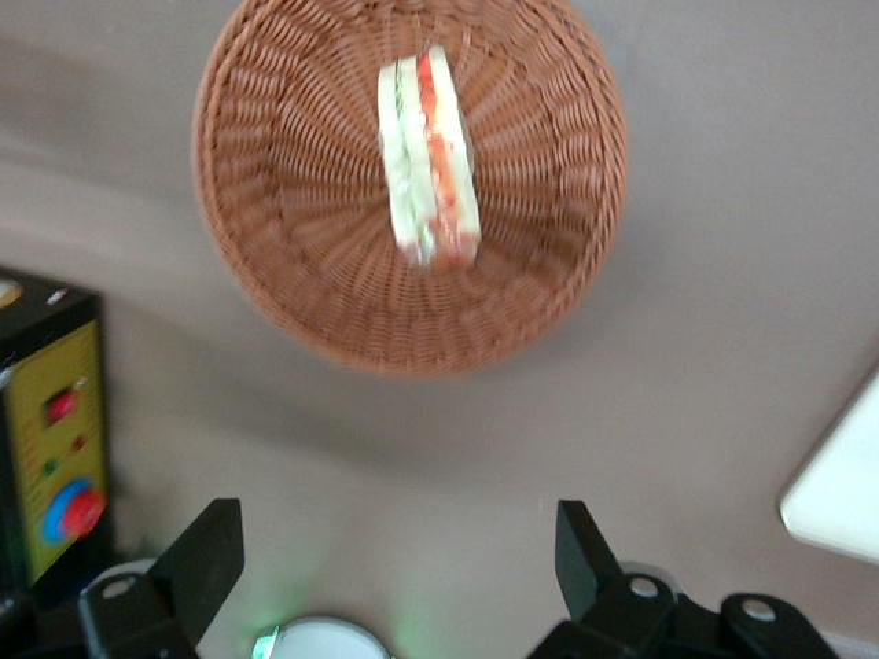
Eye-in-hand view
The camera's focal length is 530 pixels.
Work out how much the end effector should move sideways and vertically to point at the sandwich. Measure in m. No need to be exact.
Right: 0.00m, up: 0.13m.
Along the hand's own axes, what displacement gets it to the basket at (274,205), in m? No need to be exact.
Left: 0.12m, up: 0.11m, forward: 0.28m.
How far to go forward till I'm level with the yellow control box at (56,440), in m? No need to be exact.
Approx. 0.29m.
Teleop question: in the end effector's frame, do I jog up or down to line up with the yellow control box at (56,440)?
Down.
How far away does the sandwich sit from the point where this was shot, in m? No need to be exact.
Approx. 0.31m.
